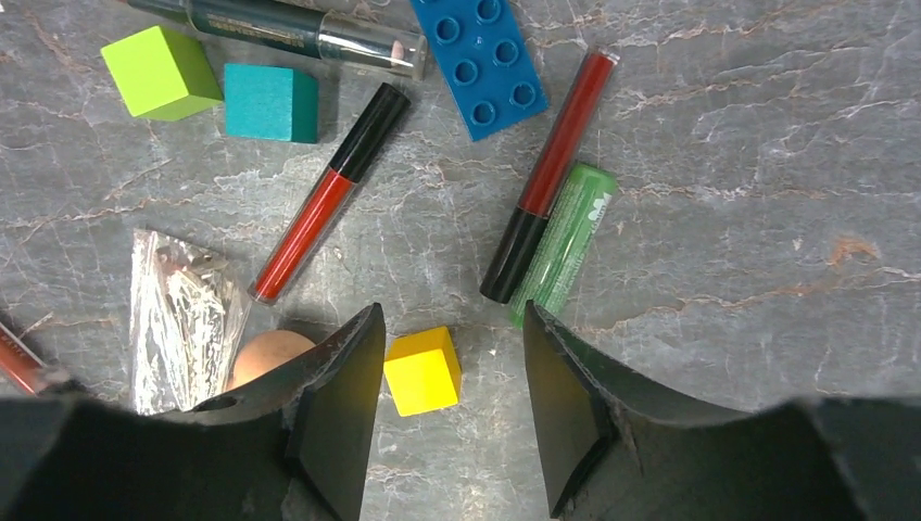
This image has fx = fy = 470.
Prompt: how far apart the dark pencil at (304, 30) and the green tube at (564, 244)
Answer in mm. No need to be exact. Format: JSON
Response: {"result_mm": 122}

Prompt: Grasp planning: width of the teal cube at (272, 103), in mm? No need to be exact. Format: JSON
Response: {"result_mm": 34}

Prompt: Would you mind estimating how wide the green cube at (162, 71) is, in mm? No need to be exact. Format: JSON
Response: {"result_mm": 33}

